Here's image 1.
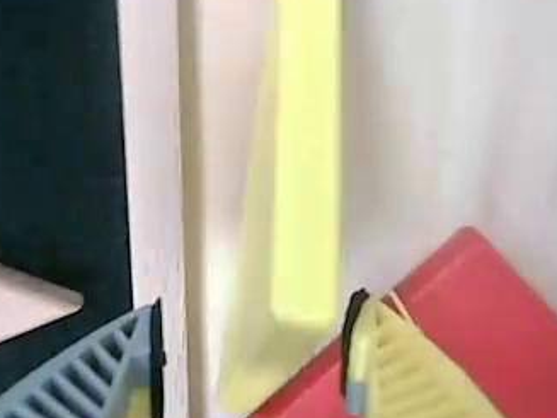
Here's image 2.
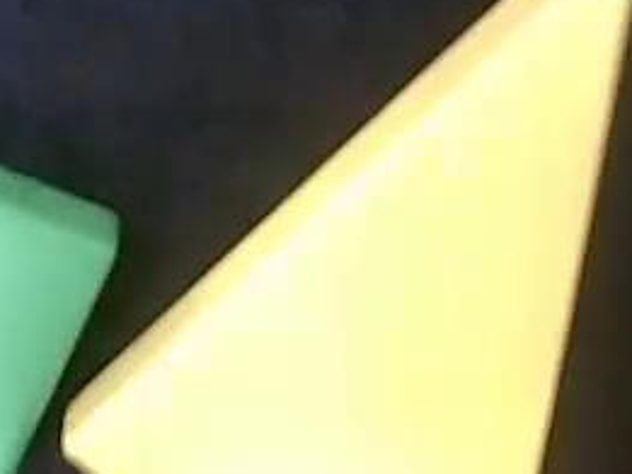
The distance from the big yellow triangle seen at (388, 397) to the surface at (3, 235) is 4.2 cm.
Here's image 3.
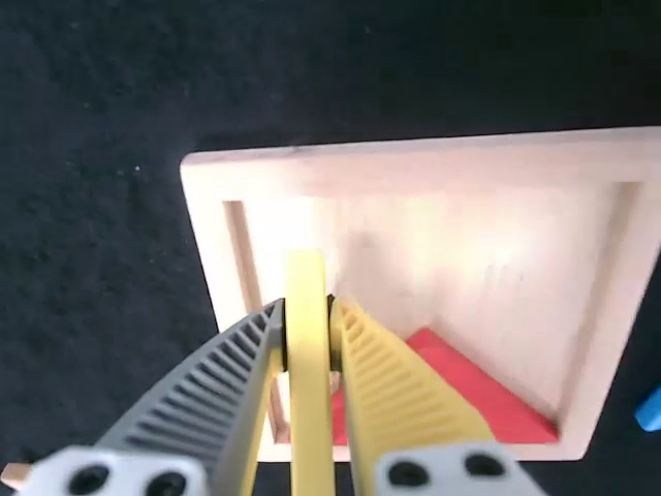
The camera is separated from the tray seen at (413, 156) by 10.9 cm.
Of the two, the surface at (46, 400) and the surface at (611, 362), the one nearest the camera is the surface at (611, 362).
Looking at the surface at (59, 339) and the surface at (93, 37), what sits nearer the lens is the surface at (93, 37).
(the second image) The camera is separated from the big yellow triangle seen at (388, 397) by 11.1 cm.
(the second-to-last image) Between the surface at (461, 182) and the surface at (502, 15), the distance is 1.4 cm.
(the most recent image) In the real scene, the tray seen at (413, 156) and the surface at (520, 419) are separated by 10.3 cm, point to point.
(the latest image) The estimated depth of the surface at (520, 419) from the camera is 15.8 cm.
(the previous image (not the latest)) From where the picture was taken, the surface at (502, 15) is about 9.9 cm away.
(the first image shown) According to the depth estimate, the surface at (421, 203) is 14.7 cm from the camera.
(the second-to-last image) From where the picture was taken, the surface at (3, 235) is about 9.6 cm away.
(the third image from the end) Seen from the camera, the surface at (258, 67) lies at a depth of 13.7 cm.
